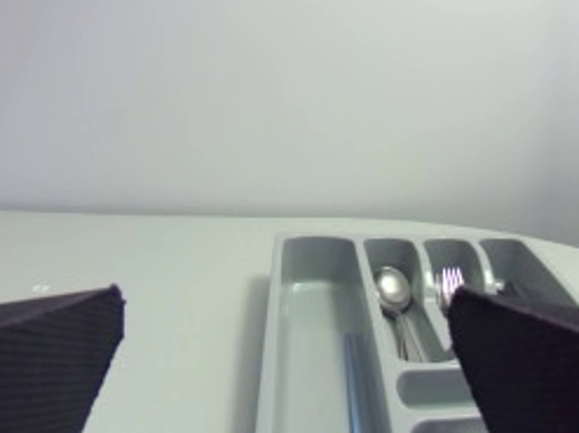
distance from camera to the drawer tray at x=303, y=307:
21 inches.
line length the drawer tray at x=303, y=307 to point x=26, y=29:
23 inches.
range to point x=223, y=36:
29 inches.
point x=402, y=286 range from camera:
21 inches.
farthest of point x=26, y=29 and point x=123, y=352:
Point x=26, y=29.
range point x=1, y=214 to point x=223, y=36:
18 inches.
